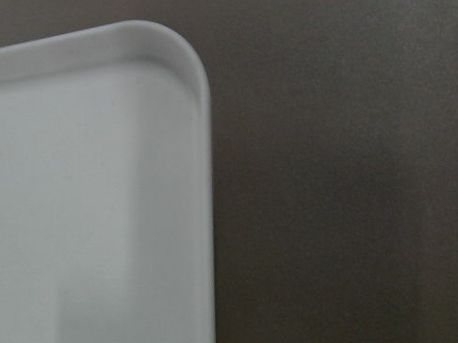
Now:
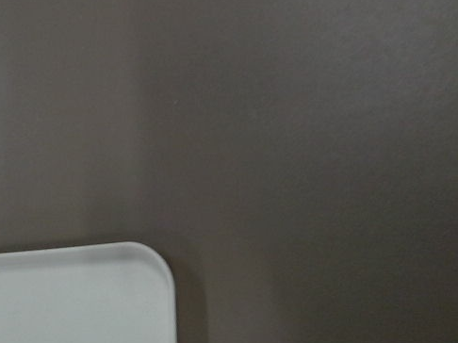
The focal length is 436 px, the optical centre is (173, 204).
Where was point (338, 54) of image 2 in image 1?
out of view
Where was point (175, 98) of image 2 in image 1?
out of view
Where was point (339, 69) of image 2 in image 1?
out of view
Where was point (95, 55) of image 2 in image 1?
out of view
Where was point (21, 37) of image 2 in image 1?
out of view
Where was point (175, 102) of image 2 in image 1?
out of view
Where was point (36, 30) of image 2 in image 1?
out of view
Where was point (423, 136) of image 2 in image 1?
out of view
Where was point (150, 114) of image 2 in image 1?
out of view
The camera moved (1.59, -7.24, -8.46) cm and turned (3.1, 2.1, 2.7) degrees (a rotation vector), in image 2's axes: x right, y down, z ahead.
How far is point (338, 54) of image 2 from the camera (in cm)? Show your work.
In image 1: out of view, so can't triangulate
Depth ≈ 28.2 cm
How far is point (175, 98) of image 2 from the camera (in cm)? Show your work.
In image 1: out of view, so can't triangulate
Depth ≈ 32.1 cm
